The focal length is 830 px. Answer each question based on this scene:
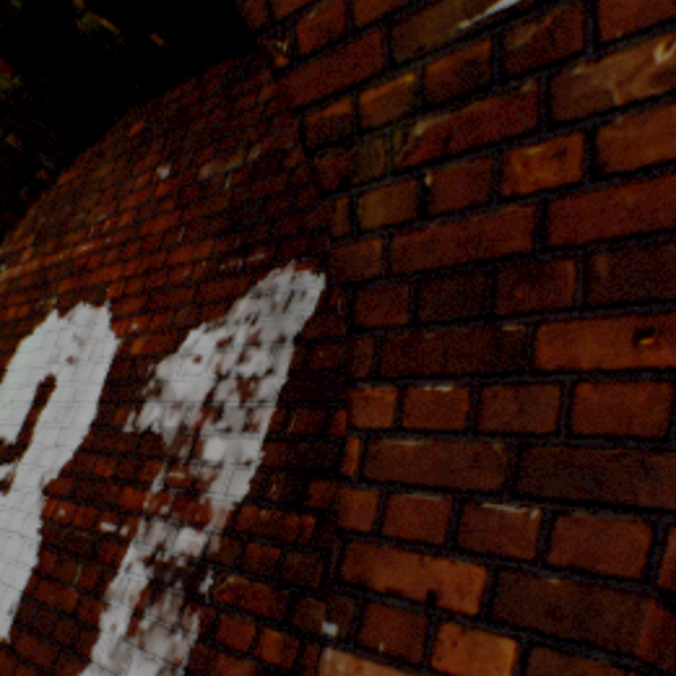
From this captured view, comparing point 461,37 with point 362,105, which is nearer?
point 461,37

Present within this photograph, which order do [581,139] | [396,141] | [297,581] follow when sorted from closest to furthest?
[581,139]
[396,141]
[297,581]

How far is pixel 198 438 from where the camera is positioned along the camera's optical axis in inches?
94.6

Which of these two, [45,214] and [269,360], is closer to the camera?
[269,360]

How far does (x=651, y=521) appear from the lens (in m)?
1.12

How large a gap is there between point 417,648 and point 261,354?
1240 millimetres

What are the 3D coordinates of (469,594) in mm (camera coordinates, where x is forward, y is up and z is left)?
(1252, -389, -189)

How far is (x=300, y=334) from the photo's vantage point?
2303 millimetres

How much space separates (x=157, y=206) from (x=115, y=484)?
1.27 meters

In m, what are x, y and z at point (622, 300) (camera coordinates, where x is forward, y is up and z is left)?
(1.24, 0.04, -0.38)

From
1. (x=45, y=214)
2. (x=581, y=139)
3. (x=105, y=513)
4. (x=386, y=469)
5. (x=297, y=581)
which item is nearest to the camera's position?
(x=581, y=139)

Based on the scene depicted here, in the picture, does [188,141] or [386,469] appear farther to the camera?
[188,141]

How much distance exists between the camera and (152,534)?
233cm

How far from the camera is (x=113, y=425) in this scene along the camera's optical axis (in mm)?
2807

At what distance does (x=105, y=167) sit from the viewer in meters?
4.05

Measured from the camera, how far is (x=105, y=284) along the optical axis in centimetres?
341

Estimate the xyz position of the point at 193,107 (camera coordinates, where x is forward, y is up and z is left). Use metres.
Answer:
(3.59, 0.95, 0.63)

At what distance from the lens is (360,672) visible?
133cm

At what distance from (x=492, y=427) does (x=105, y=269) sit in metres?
2.52

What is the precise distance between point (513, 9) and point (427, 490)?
2.50ft

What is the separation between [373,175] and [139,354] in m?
1.54

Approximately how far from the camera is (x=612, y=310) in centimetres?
125

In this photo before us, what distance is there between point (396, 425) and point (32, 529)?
194cm
